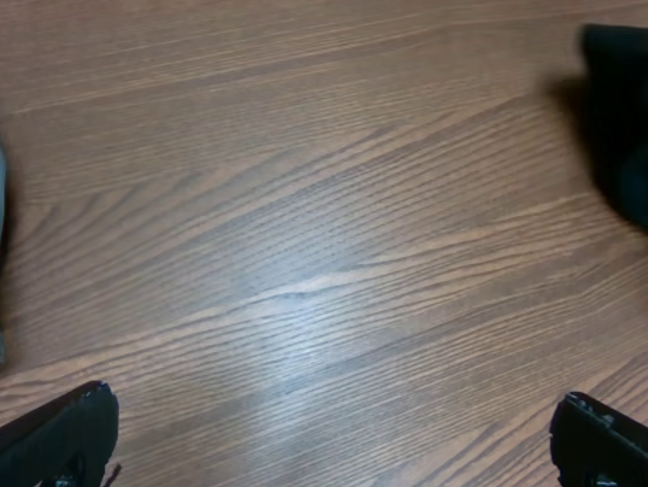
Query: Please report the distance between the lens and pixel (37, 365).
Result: From the lens, pixel (37, 365) is about 0.338 metres away.
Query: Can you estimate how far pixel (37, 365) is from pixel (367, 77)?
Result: Going straight from pixel (367, 77) to pixel (37, 365) covers 0.380 metres.
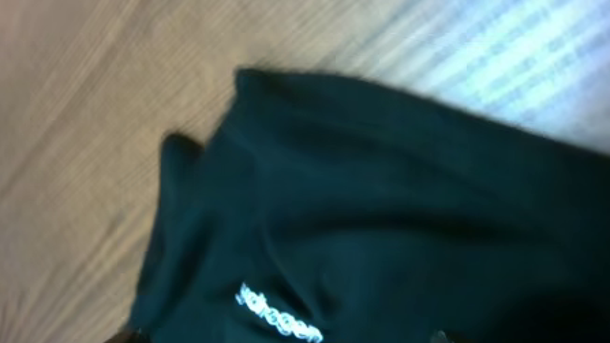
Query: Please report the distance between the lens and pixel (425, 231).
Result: From the lens, pixel (425, 231) is about 0.190 metres away.
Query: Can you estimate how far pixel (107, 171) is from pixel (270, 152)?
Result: Going straight from pixel (270, 152) to pixel (107, 171) covers 0.154 metres.
